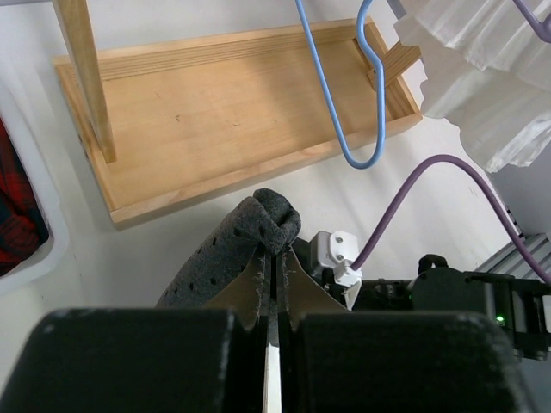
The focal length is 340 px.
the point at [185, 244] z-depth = 47.4 cm.
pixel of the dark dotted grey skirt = [211, 267]
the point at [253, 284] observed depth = 9.3 cm.
